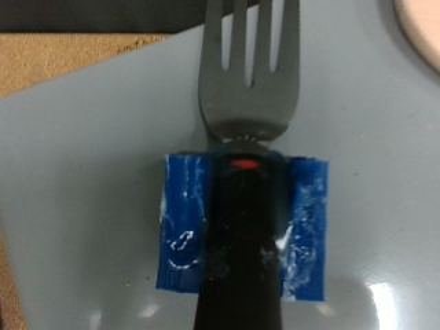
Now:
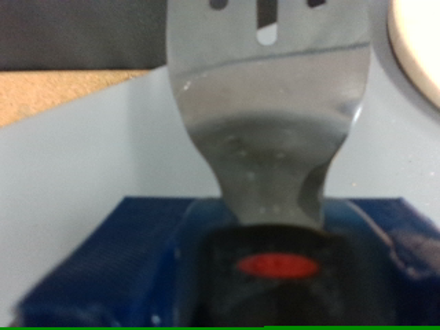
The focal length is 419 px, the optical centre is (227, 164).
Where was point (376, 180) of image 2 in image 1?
[380, 132]
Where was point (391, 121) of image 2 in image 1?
[395, 81]
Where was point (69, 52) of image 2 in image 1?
[82, 15]
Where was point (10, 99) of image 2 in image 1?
[24, 60]
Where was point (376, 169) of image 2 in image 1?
[380, 123]
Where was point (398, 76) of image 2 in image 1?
[403, 40]
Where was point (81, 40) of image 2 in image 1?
[95, 3]
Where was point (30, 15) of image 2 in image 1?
out of view
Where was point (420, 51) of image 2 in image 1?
[424, 18]
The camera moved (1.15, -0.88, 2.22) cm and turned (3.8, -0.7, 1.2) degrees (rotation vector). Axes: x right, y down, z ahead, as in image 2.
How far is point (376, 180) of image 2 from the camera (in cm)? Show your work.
In image 1: (380, 132)
Lens distortion: small
Without the rotation = (380, 132) rotated by (-3.8, 0.7, -1.2) degrees = (385, 157)
Shift in y = 157 - 180 = -23 px
Pixels from centre = 157 - 164 = -7 px
Depth = (focal length * move down - pixels from centre * move ahead) / shift = (419 * (-0.88) - (-7) * 2.22) / (-23) = (-368.72 - (-15.54)) / (-23) = -353.18 / (-23) = 15.4 cm
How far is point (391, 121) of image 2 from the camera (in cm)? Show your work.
In image 1: (395, 81)
Lens distortion: small
Without the rotation = (395, 81) rotated by (-3.8, 0.7, -1.2) degrees = (398, 106)
Shift in y = 106 - 121 = -15 px
Pixels from centre = 106 - 164 = -58 px
Depth = (focal length * move down - pixels from centre * move ahead) / shift = (419 * (-0.88) - (-58) * 2.22) / (-15) = (-368.72 - (-128.76)) / (-15) = -239.96 / (-15) = 16.0 cm
